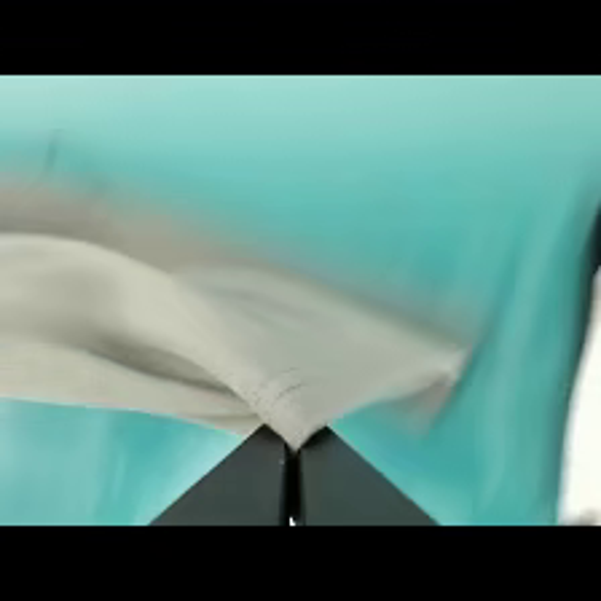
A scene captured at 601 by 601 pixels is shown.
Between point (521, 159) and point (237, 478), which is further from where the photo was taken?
point (521, 159)

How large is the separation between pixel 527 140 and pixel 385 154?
0.327 ft

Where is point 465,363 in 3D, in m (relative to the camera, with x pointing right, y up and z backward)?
(0.139, -0.020, -0.419)

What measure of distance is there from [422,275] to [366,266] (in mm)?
40

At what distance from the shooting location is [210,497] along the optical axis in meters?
0.11

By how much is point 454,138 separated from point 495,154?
0.03m

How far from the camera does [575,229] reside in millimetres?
422

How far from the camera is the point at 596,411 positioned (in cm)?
41.3

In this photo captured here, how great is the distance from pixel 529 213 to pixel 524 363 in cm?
10.3

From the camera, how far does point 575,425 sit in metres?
0.42

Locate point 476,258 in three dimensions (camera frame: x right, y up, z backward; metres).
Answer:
(0.146, 0.051, -0.419)

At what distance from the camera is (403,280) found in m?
0.41

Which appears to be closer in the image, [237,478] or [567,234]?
[237,478]

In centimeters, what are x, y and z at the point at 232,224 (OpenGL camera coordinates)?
(-1.9, 7.2, -40.3)

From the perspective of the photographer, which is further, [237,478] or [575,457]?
[575,457]

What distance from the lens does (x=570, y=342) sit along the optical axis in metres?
0.42

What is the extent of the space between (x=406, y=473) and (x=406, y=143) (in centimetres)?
22.2

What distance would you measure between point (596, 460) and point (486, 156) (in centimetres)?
21.6

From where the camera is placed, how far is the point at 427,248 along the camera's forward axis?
415 millimetres

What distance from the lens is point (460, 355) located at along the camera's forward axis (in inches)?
16.47

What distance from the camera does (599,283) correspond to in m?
0.42
